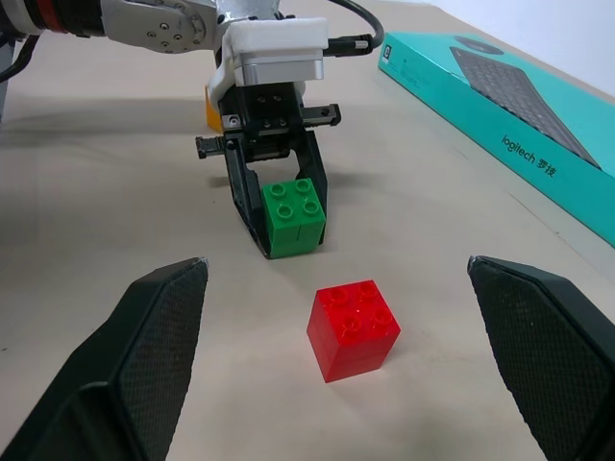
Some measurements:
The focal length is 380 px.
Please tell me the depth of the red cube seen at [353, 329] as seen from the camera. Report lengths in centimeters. 15.6
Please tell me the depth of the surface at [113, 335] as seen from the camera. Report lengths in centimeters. 6.1
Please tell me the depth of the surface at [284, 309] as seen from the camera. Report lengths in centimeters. 21.2
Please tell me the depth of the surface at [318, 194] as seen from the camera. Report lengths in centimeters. 24.5
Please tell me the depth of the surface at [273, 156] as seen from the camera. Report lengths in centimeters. 26.4
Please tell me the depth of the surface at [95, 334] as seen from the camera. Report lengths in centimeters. 6.2
